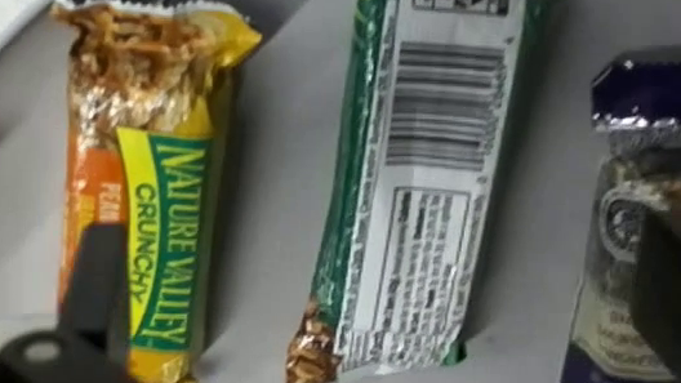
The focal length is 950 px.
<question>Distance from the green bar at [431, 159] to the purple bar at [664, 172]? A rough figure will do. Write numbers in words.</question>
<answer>six centimetres</answer>
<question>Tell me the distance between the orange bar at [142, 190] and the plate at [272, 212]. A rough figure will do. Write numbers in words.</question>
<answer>four centimetres</answer>
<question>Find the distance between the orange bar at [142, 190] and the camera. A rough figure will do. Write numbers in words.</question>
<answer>twenty-five centimetres</answer>
